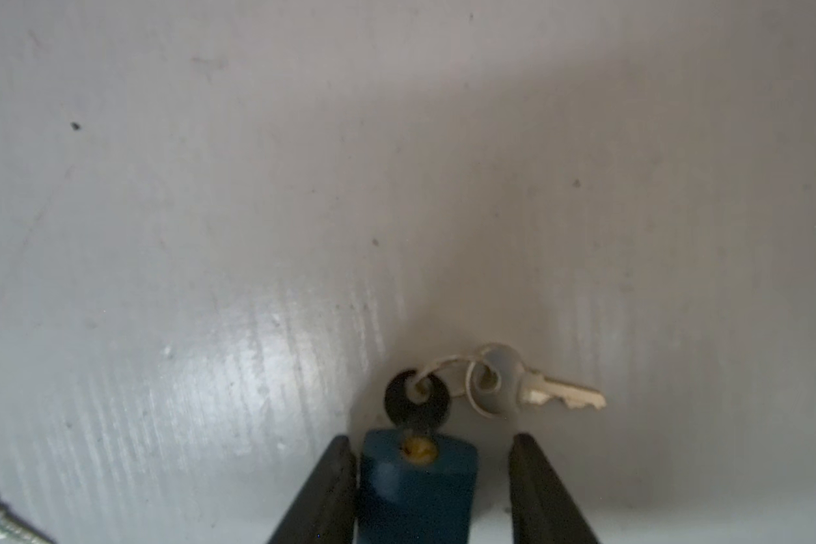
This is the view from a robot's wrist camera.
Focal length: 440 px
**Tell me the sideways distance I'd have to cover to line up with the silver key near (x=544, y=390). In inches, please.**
1 in right.

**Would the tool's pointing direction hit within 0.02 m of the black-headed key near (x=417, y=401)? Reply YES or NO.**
YES.

